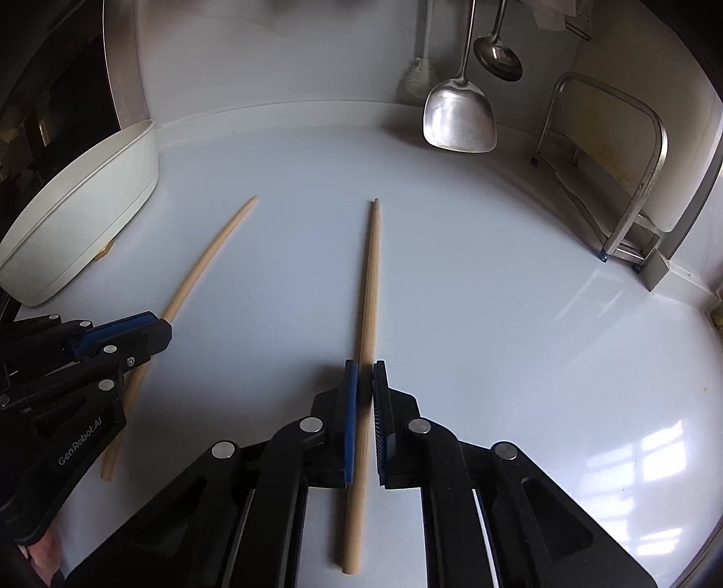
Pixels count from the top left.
point column 433, row 530 depth: 0.04 m.
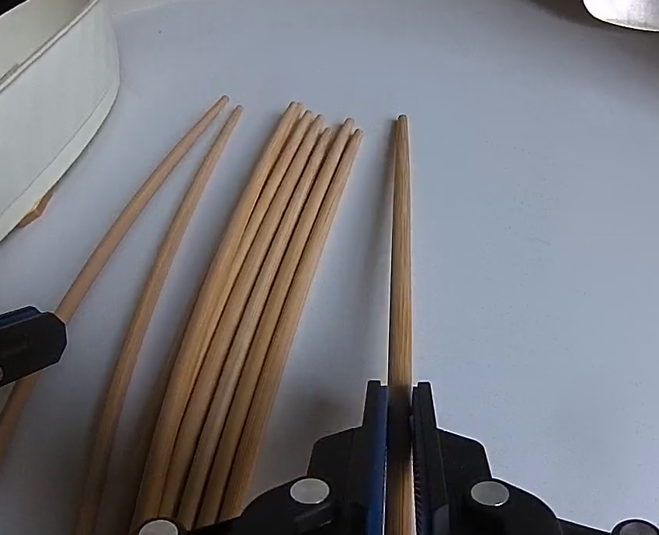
point column 11, row 197 depth: 0.21 m.
